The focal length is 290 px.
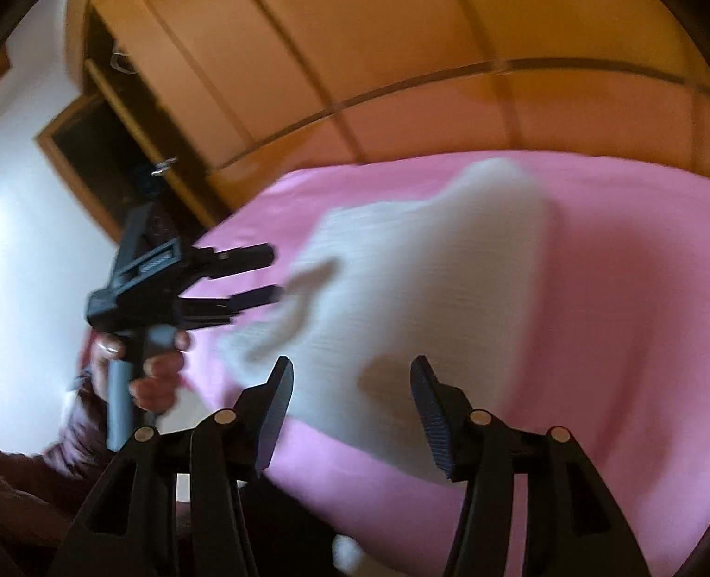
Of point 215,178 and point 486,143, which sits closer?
point 486,143

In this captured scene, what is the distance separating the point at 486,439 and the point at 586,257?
9.09 inches

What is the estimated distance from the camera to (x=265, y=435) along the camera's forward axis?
0.079 meters

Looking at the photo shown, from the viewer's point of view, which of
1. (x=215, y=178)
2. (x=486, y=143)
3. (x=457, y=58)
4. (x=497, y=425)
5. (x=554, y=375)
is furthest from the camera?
(x=215, y=178)

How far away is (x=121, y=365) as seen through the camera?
0.157m

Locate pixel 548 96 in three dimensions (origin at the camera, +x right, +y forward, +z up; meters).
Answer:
(0.307, 0.298, 0.304)

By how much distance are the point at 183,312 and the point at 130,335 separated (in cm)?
4.9

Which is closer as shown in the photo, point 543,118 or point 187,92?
point 543,118

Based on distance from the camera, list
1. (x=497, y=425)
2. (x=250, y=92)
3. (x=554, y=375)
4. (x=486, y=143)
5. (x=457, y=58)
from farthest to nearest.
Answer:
(x=250, y=92)
(x=486, y=143)
(x=457, y=58)
(x=554, y=375)
(x=497, y=425)

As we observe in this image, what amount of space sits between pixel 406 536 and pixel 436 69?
59.9cm

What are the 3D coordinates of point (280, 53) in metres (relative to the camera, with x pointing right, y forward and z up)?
(-0.168, 0.485, 0.550)

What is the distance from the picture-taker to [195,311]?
192 millimetres

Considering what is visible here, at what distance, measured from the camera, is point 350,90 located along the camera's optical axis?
1.662ft

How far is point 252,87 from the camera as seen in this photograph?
2.015ft

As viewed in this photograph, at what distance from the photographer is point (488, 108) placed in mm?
387

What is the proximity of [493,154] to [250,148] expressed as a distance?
0.788 m

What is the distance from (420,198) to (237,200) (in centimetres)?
104.7

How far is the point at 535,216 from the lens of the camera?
0.817 ft

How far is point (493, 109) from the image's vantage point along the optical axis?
38.2cm

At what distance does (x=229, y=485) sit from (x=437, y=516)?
5.58 inches

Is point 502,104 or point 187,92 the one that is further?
point 187,92

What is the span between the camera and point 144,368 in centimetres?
16.3

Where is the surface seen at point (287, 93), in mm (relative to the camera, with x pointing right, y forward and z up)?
(-166, 589, 493)
